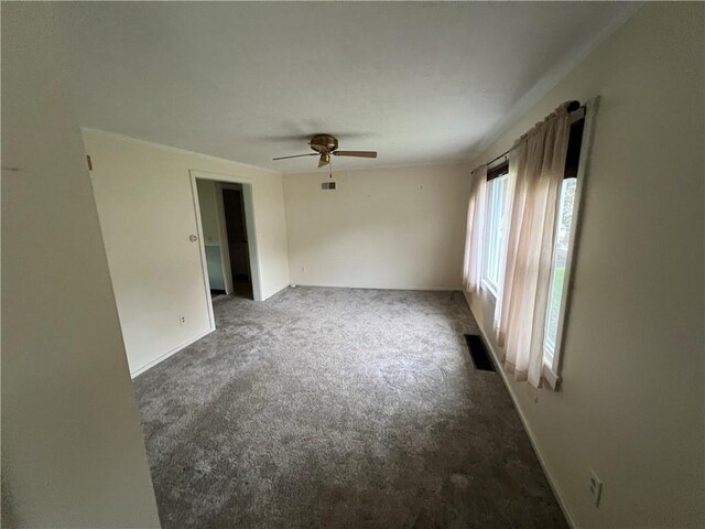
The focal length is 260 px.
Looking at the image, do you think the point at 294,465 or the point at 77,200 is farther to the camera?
the point at 294,465

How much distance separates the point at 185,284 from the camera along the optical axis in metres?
3.02

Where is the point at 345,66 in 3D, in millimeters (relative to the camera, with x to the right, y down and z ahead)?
(-35, -974, 1293)

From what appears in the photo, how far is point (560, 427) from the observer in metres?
1.38

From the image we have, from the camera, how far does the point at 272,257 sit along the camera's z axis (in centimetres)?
478

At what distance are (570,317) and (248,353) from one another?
9.13 ft

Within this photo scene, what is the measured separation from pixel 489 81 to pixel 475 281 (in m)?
2.55

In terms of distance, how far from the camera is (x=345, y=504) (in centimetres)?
137

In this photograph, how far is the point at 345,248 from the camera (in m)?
5.00

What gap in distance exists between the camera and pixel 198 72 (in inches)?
51.4

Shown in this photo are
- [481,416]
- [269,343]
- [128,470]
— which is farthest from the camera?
[269,343]

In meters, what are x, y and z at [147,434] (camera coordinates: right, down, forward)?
(-1.41, 1.17, 1.80)

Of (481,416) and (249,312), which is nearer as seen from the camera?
(481,416)

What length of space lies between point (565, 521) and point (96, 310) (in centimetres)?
209

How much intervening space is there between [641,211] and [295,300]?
418cm

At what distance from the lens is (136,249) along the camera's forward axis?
8.14 ft

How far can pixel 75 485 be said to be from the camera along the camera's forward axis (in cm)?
58

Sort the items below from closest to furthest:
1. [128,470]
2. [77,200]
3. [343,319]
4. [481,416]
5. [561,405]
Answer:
[77,200] → [128,470] → [561,405] → [481,416] → [343,319]

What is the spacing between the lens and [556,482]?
139 cm

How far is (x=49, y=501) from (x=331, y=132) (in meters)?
2.50

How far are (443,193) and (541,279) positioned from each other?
329 cm

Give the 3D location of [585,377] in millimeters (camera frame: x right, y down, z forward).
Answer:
(1046, 507, 1178)

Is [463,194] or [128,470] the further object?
[463,194]
